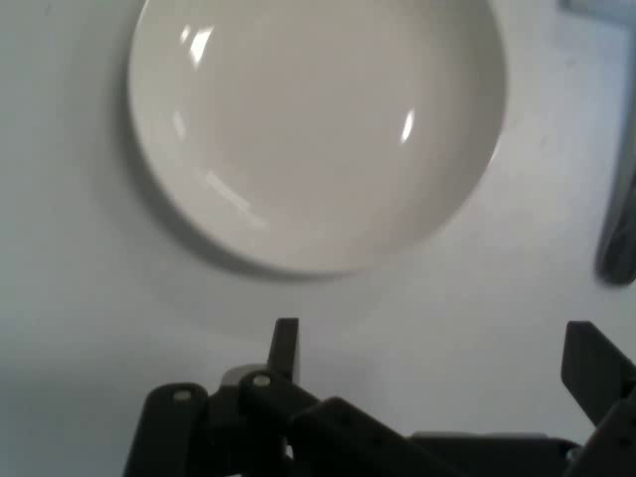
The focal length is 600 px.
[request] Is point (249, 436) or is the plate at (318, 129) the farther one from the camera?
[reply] the plate at (318, 129)
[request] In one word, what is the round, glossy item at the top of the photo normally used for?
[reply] Eating
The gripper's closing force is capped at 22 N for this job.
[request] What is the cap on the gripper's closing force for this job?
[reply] The closing force is capped at 22 N.
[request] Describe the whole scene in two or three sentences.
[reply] A shiny white plate sits on a pale surface, with its top edge cut off by the frame. Black gripper parts reach in along the bottom of the photo. At the right edge, a dark object is only partly visible.
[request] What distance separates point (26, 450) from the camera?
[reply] 293 millimeters
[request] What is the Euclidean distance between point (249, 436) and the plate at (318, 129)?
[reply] 206 millimeters
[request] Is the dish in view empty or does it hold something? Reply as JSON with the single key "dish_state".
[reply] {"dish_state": "empty"}
